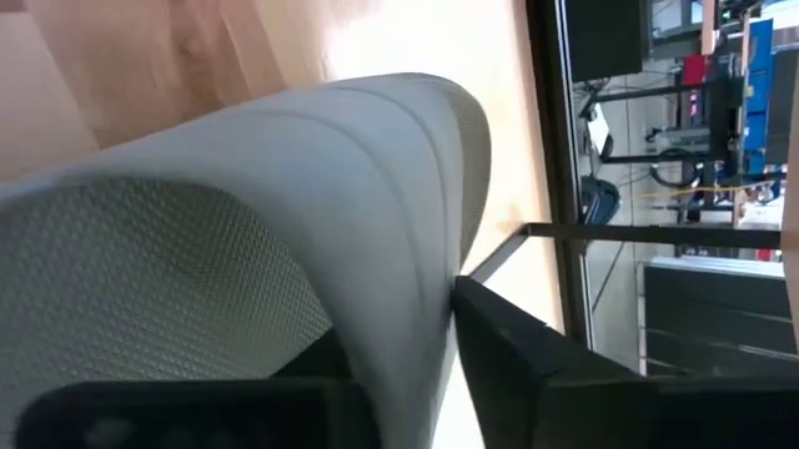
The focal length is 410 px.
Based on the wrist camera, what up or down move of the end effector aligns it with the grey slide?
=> Jog 3 cm up.
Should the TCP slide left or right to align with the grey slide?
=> Left, that's it.
